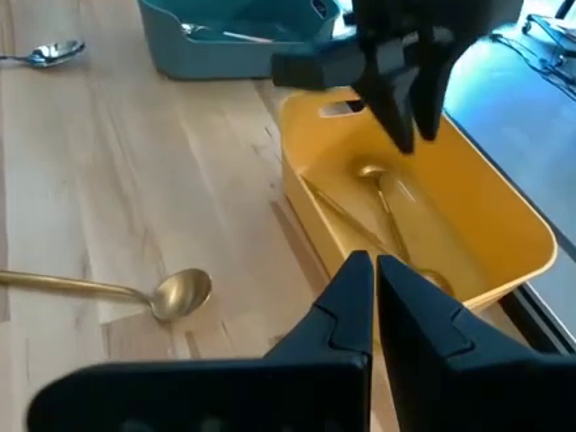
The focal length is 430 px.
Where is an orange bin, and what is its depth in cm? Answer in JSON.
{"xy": [475, 234], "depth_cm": 35.5}
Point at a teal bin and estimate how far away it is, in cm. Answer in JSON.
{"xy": [232, 12], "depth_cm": 52.8}
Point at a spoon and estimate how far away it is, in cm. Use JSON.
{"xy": [180, 295], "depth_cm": 26.6}
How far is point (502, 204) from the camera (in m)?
0.329
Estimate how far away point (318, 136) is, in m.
0.369
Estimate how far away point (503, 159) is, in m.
2.056
